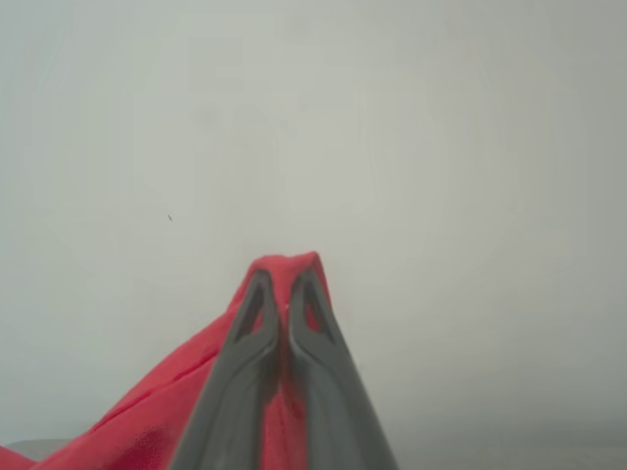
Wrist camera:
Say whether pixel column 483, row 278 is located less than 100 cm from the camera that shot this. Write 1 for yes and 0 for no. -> 1
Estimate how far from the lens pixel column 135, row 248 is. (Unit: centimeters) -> 57
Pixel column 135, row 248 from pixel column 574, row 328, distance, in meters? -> 0.53
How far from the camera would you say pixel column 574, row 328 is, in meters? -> 0.43
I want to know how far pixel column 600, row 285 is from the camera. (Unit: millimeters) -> 416
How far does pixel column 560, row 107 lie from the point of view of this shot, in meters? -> 0.39
